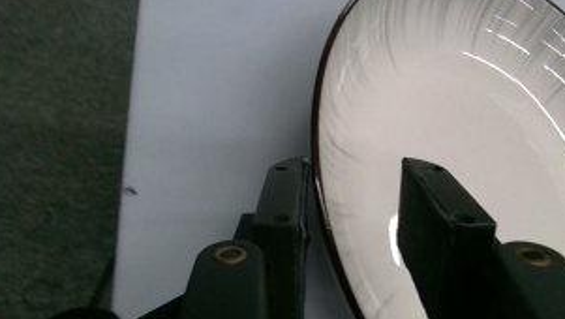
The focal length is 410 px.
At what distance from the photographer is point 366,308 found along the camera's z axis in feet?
0.367

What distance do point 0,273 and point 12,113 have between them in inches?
10.83

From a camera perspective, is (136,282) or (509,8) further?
(509,8)

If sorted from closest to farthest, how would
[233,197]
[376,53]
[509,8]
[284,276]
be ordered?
1. [284,276]
2. [233,197]
3. [376,53]
4. [509,8]

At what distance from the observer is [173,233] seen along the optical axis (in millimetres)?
115

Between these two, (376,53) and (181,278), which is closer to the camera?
(181,278)

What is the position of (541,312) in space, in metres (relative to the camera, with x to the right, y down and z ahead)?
(0.036, 0.021, 0.053)

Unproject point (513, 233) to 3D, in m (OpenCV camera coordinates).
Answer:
(0.096, 0.031, 0.160)

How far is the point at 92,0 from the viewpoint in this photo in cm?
88.5

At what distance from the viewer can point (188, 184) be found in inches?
4.80

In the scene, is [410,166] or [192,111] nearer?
[410,166]

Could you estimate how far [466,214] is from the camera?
0.236 feet

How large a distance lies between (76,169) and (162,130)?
70.6 centimetres

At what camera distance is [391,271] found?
12.7 cm

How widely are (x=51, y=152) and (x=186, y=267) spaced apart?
2.426 feet

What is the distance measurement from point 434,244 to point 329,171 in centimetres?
5.0

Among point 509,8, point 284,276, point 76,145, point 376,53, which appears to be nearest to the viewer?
point 284,276

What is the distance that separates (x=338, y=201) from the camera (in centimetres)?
12.3

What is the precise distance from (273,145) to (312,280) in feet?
0.150

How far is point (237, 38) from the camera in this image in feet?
0.484

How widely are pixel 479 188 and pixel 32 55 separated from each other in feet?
2.825

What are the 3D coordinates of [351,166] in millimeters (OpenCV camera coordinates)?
(23, 2, 134)

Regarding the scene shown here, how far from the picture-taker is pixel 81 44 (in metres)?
0.841
